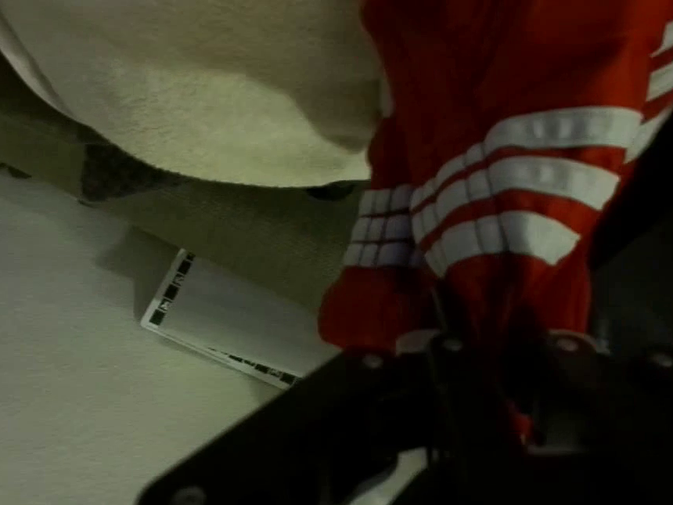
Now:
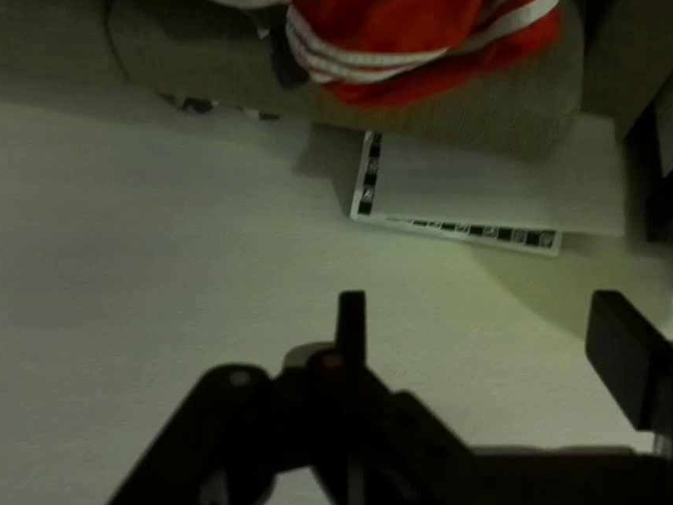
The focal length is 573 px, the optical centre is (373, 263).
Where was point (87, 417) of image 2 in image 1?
out of view
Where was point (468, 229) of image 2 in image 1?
[254, 364]
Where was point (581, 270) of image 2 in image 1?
hidden
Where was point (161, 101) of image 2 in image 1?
out of view
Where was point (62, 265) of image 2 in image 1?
out of view
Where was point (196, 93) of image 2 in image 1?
[16, 163]
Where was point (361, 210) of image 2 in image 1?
[154, 318]
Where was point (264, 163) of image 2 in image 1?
[67, 246]
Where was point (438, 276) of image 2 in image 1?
[212, 404]
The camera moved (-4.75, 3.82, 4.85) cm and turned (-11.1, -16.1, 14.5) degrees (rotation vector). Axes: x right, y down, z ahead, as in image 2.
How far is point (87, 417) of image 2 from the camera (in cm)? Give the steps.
In image 1: out of view, so can't triangulate
Depth by eye ≈ 74.2 cm
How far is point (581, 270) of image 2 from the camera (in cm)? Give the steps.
In image 1: hidden, so can't triangulate
Depth by eye ≈ 79.3 cm
